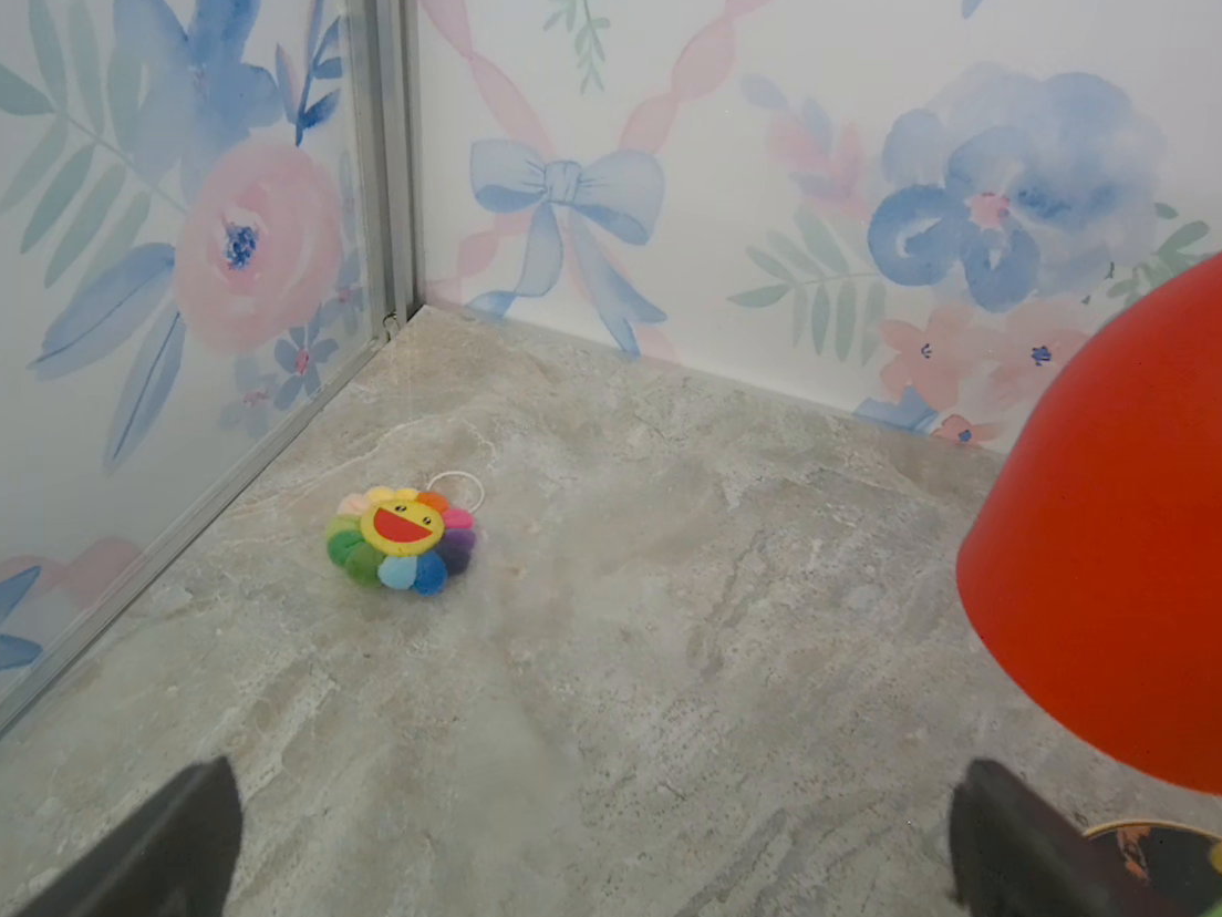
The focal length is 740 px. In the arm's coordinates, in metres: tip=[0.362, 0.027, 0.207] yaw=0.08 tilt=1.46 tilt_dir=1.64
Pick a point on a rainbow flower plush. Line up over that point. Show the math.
Rainbow flower plush: pixel (401, 538)
Where the gripper would land: below the image
Error right in the image ~ -0.073 m
Error up in the image ~ 0.208 m
Image right, in the arm's axes = (cos(yaw), sin(yaw)) = (cos(0.08), sin(0.08)) = (0.997, 0.080)
Image up, in the arm's axes = (-sin(yaw), cos(yaw)) = (-0.080, 0.997)
Move = error right * image right + error up * image up = -0.073 * (0.997, 0.080) + 0.208 * (-0.080, 0.997) = (-0.089, 0.202) m
Target = tip + move = (0.362, 0.027) + (-0.089, 0.202) = (0.273, 0.229) m
Distance to move = sqrt((-0.089)**2 + 0.202**2) = 0.221 m
Lined up before moving (within 0.02 m)? 0.221 >= 0.02, so no
